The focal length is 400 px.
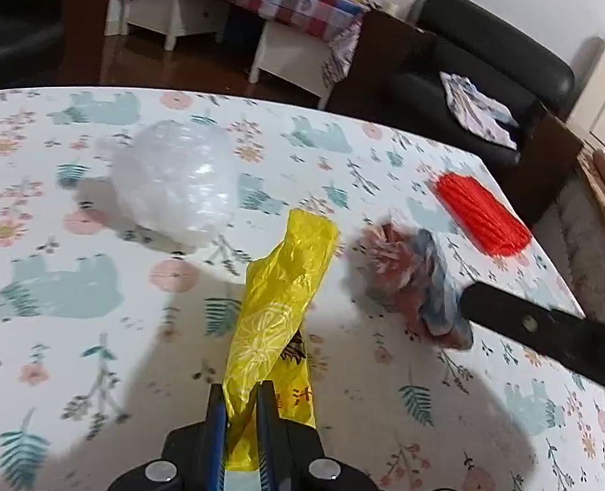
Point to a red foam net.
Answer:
(480, 210)

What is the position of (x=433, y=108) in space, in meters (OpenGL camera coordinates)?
(0.479, 0.499, -1.322)

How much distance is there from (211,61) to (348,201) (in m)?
1.854

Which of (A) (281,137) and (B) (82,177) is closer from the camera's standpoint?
(B) (82,177)

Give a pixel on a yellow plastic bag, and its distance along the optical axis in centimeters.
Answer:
(278, 310), 12.8 centimeters

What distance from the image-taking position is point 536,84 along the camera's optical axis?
4.937 ft

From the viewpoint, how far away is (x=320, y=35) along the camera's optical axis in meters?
1.444

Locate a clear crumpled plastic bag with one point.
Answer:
(175,180)

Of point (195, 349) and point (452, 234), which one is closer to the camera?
point (195, 349)

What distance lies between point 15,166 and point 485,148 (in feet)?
4.514

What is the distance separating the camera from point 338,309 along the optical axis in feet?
0.676

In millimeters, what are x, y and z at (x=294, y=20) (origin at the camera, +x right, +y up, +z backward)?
(-2, 932, -1454)

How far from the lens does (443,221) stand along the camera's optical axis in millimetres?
321

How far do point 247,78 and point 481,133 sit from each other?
1.097 m

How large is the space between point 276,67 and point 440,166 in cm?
147.0

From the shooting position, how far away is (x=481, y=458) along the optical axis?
16.7 cm

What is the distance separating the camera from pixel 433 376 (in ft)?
0.643

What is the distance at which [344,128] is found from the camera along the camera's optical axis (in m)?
0.359

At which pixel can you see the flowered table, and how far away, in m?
[52,342], 0.133 m

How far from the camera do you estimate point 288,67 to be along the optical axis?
1.638 m
